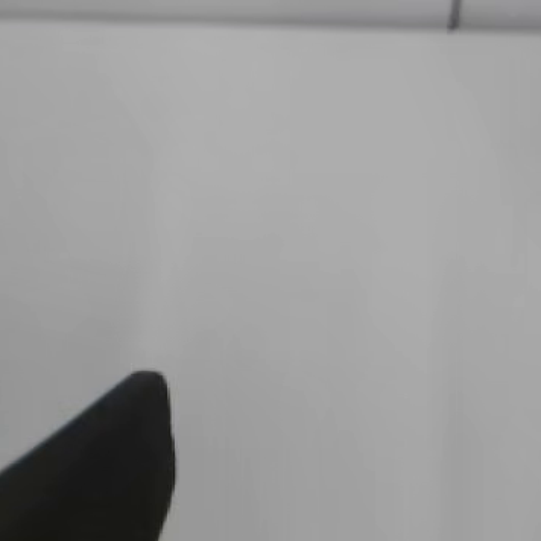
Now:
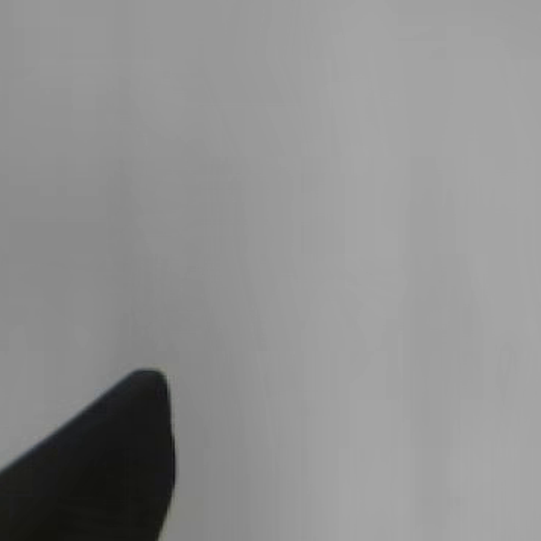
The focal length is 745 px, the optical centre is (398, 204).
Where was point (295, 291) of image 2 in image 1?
out of view
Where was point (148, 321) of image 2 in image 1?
out of view
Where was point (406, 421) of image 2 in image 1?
out of view
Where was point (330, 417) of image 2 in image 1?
out of view
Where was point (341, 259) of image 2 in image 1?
out of view
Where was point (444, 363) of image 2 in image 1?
out of view
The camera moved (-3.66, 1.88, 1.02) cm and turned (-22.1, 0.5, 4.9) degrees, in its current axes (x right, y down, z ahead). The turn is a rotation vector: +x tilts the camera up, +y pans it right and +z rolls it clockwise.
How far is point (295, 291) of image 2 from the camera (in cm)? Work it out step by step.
Match in image 1: out of view, so can't triangulate
Depth: about 29.7 cm
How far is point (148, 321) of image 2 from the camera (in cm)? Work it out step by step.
Match in image 1: out of view, so can't triangulate
Depth: about 29.3 cm
